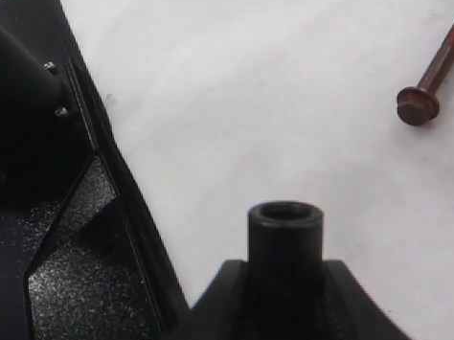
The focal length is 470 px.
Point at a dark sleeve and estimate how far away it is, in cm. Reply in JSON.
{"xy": [285, 238], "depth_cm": 10.2}
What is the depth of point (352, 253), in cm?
20.0
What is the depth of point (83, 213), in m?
0.275
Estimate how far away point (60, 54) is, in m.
0.417
